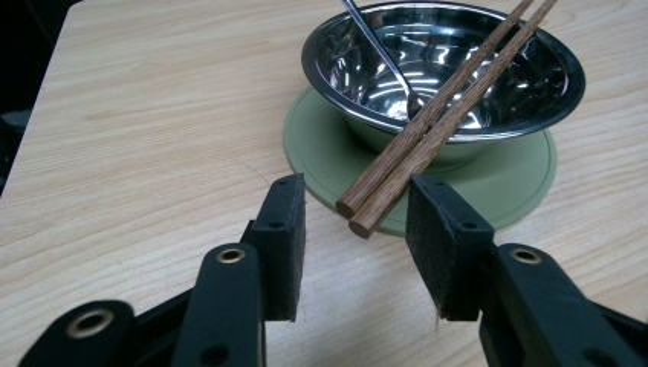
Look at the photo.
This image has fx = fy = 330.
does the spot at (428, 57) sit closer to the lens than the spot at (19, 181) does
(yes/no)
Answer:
no
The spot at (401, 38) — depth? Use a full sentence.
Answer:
The estimated depth of the spot at (401, 38) from the camera is 0.255 m.
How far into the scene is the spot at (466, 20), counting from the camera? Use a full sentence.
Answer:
The spot at (466, 20) lies at roughly 0.244 m from the camera.
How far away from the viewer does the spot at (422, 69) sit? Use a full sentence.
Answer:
Along the camera's viewing axis, the spot at (422, 69) is 0.262 m out.
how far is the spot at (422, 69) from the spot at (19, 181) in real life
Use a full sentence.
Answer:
Between the spot at (19, 181) and the spot at (422, 69), the distance is 0.284 m.
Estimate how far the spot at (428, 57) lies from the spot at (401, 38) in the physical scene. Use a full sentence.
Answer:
The estimated distance from the spot at (428, 57) to the spot at (401, 38) is 0.026 m.
